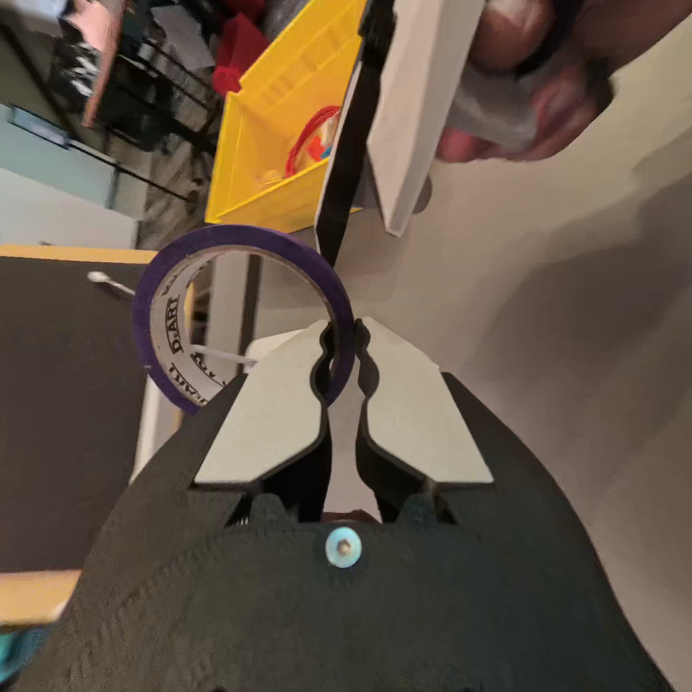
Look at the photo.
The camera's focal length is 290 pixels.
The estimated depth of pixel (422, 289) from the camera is 30.1 centimeters.
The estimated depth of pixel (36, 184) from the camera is 335.4 centimeters.
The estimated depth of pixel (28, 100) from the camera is 439.0 centimeters.
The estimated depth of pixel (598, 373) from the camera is 20.2 centimeters.
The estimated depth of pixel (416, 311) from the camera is 30.1 centimeters.
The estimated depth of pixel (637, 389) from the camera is 18.9 centimeters.
